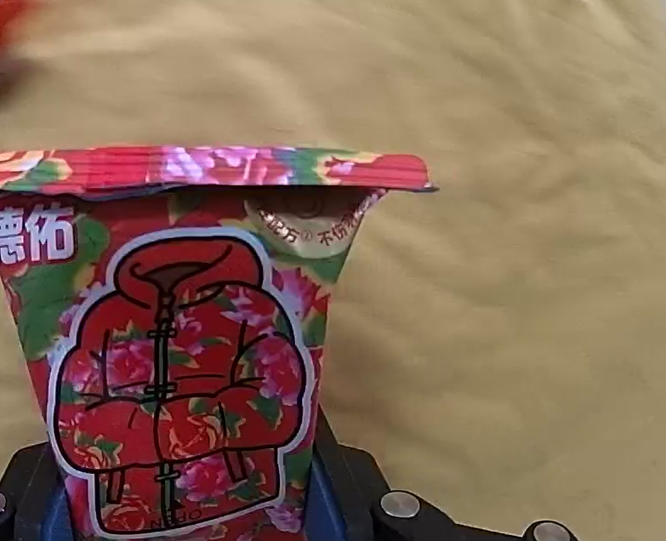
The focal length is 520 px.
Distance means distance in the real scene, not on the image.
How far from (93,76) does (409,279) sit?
95 millimetres

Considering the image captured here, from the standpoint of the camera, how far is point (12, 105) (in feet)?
0.380

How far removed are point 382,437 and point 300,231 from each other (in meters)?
0.069

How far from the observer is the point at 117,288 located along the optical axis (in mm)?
72

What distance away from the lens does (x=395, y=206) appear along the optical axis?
0.128m

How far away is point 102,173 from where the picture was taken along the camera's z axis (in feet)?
0.222

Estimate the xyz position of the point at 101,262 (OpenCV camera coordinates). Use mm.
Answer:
(-33, -1, 70)

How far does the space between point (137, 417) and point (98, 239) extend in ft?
0.095

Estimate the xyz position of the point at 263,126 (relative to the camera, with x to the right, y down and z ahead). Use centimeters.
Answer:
(-1.6, -3.5, 12.5)

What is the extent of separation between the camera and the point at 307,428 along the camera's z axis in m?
0.088

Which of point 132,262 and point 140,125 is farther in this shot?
point 140,125

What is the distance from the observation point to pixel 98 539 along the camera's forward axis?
0.079 metres

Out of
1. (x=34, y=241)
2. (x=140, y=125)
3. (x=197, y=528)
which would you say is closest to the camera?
(x=34, y=241)

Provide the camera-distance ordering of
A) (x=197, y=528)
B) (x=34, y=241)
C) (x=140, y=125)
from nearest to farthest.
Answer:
(x=34, y=241) < (x=197, y=528) < (x=140, y=125)

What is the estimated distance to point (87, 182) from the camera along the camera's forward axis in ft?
0.217

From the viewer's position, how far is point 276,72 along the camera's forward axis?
0.126m

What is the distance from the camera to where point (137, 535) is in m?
0.081

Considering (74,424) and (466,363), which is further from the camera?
(466,363)

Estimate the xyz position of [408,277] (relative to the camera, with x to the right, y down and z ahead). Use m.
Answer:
(0.019, 0.002, 0.129)

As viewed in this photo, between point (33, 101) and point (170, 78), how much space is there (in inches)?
1.48

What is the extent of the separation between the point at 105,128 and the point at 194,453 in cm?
8.4

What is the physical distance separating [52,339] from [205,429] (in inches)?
1.15

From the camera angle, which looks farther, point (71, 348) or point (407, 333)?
point (407, 333)
